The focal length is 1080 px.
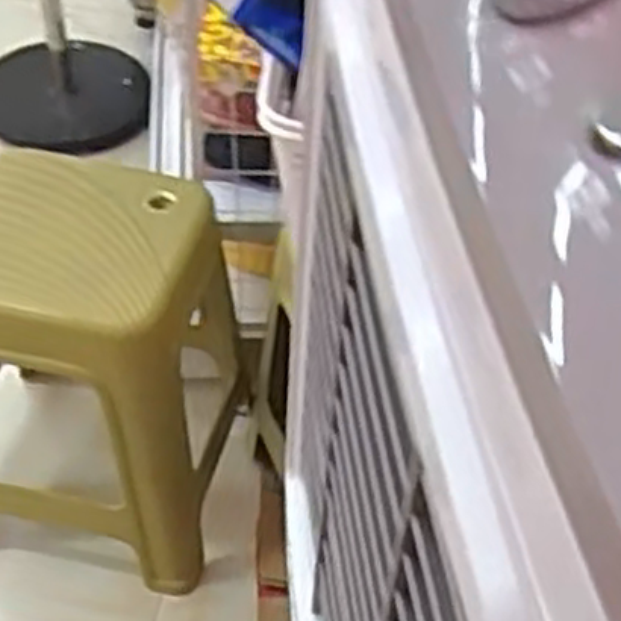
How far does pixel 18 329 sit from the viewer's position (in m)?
1.143

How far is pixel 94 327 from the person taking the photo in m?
1.124

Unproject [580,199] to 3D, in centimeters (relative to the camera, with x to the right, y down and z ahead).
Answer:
(8.1, -3.3, 32.2)

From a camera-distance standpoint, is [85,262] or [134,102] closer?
[85,262]

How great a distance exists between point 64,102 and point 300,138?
1.126 metres

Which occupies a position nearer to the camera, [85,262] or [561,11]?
[561,11]

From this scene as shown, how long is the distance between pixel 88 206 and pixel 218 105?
0.999ft

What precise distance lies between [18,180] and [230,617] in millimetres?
580

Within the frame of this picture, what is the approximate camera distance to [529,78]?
365 mm

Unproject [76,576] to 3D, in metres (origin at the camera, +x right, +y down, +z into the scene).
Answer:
(-0.299, 0.341, 1.390)

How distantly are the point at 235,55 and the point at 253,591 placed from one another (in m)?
0.670

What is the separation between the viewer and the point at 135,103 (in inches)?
79.07

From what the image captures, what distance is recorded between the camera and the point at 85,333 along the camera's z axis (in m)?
1.128

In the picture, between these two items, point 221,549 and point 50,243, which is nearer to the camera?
point 50,243

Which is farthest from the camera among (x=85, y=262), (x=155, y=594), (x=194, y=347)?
(x=194, y=347)

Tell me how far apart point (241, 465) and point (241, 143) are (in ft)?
1.409

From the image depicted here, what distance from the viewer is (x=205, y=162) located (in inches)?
56.19

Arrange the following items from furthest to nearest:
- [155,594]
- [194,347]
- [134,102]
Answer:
[134,102], [194,347], [155,594]

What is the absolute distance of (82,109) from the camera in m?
1.999

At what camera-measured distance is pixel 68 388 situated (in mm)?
1574

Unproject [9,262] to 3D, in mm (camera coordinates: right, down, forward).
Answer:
(-316, -49, 1177)

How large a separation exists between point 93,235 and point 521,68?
88.6cm

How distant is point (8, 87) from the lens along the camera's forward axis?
6.580 feet
